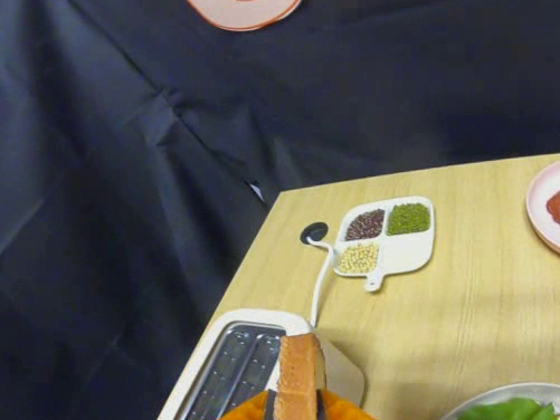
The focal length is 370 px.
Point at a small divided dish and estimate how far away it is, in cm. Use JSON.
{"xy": [378, 255], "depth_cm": 53.9}
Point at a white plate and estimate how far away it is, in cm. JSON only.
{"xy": [551, 394], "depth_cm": 26.2}
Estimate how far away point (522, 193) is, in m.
0.496
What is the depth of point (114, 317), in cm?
85.4
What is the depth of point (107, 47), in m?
0.768
